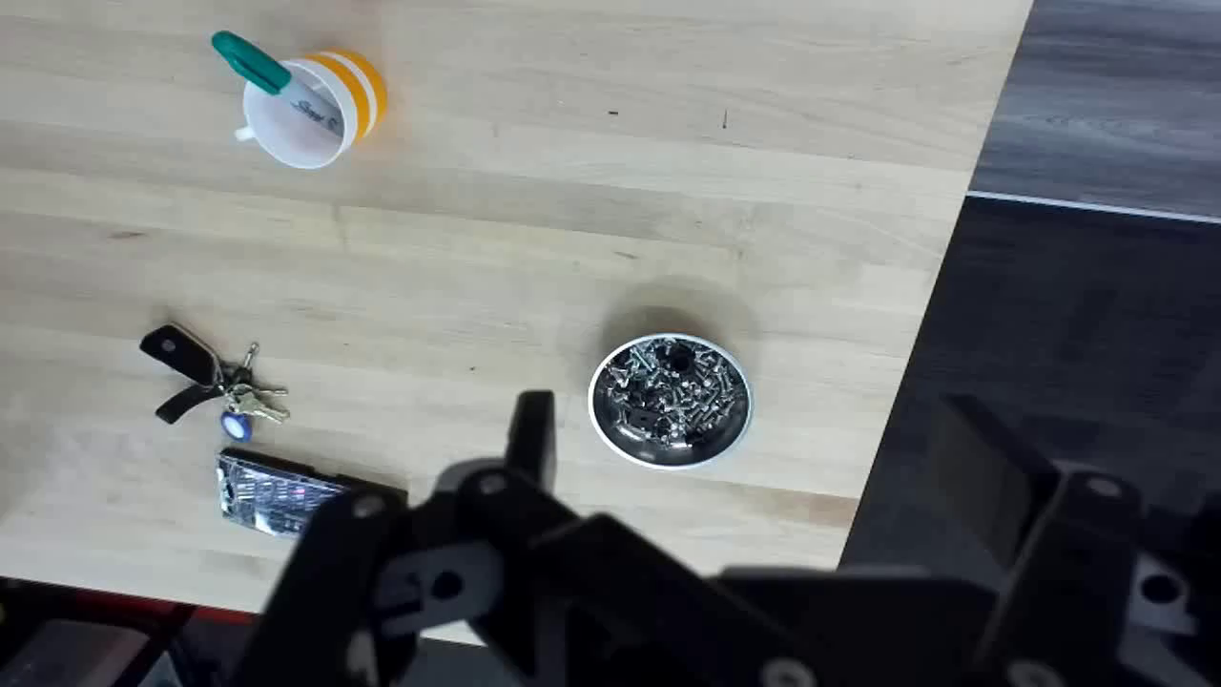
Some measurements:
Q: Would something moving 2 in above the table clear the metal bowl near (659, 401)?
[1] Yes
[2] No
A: 1
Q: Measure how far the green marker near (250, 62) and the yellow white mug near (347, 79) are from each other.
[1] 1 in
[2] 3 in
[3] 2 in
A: 2
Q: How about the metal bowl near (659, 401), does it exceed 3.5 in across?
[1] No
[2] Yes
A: 2
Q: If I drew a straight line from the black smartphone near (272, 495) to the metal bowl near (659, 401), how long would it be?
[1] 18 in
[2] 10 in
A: 1
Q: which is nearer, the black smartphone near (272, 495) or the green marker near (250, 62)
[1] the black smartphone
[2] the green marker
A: 2
